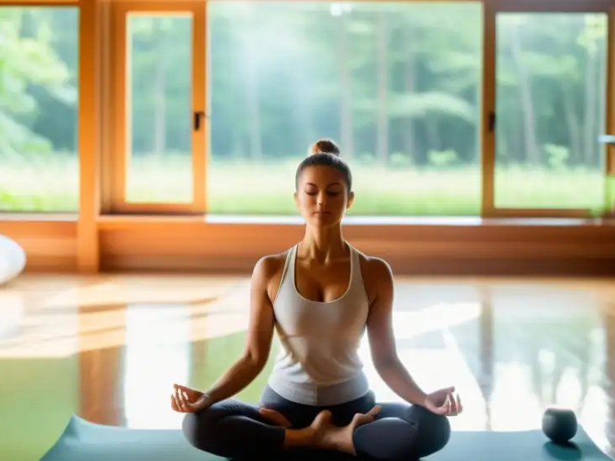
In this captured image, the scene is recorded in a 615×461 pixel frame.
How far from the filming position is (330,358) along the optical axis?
2.67m

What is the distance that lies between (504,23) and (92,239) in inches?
128

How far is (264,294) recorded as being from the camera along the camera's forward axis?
8.92 ft

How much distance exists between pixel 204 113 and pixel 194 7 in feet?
2.43

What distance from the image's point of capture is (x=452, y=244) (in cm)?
748

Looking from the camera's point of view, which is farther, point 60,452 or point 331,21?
point 331,21

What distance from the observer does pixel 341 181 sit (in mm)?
2635

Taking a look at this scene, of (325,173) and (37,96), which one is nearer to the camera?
(325,173)

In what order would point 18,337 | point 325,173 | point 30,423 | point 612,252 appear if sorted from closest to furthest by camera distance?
point 325,173
point 30,423
point 18,337
point 612,252

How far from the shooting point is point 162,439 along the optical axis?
115 inches

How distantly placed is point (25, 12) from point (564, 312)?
4495 millimetres

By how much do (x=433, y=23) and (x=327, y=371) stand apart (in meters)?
5.66

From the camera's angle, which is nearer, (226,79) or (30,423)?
(30,423)

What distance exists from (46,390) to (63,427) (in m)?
0.54

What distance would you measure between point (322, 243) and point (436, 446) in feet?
1.84

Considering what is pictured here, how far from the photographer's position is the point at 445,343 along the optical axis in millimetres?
4567

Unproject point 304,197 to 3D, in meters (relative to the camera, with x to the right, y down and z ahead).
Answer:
(-0.01, -0.08, 2.64)

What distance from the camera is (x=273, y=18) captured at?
807 centimetres

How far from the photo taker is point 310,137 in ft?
26.8

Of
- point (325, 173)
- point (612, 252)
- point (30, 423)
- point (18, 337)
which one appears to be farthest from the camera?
point (612, 252)

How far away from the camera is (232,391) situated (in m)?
2.63

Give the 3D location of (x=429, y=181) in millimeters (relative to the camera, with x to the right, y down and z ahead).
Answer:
(891, -360, 7985)

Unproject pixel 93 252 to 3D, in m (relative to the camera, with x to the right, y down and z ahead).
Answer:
(-1.46, 0.15, 7.50)
